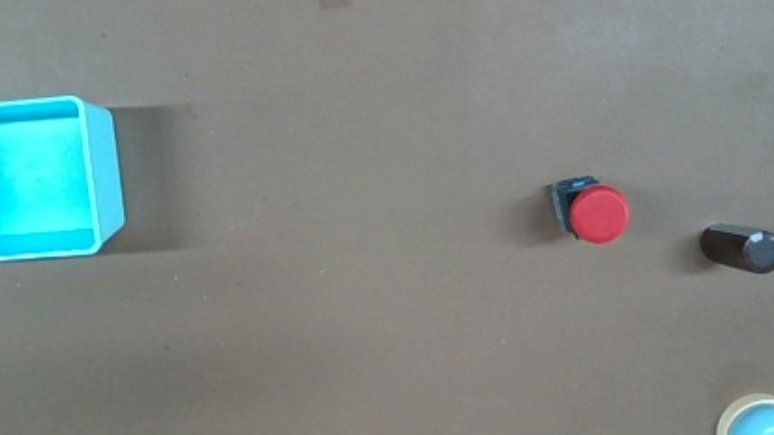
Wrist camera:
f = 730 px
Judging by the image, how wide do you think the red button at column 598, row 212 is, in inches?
1.5 inches

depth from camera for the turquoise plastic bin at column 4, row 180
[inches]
22.1 inches

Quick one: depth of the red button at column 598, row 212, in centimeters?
47.7 centimeters

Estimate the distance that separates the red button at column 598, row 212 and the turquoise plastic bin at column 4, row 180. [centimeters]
44.3 centimeters

